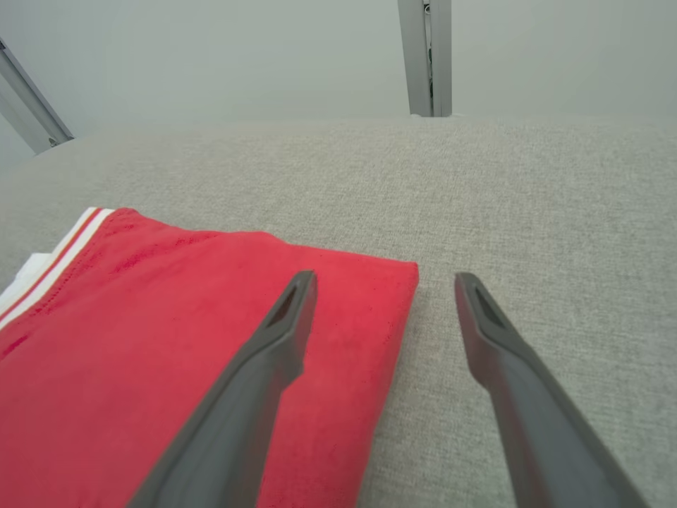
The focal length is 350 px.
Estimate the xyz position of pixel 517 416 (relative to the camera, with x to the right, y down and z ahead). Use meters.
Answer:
(0.035, 0.032, 0.065)

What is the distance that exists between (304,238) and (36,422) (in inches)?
5.80

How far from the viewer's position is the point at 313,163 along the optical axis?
30.9cm

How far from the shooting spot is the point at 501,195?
20.9 centimetres

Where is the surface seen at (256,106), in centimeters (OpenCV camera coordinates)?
(-16.2, -29.3, 70.8)

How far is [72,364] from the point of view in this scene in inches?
6.05

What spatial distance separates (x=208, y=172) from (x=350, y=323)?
0.269m

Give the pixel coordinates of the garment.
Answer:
(155, 339)

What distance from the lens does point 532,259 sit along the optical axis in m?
0.165

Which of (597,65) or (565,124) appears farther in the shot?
(597,65)

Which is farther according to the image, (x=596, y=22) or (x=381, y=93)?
(x=381, y=93)

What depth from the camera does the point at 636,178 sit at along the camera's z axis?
19.0 cm

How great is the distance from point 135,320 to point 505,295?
16.7 cm

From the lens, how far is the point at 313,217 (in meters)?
0.241

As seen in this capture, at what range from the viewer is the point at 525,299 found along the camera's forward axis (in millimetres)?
150

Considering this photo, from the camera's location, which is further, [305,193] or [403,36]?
[403,36]

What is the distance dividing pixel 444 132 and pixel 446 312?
0.196 m

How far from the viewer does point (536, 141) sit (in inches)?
9.80
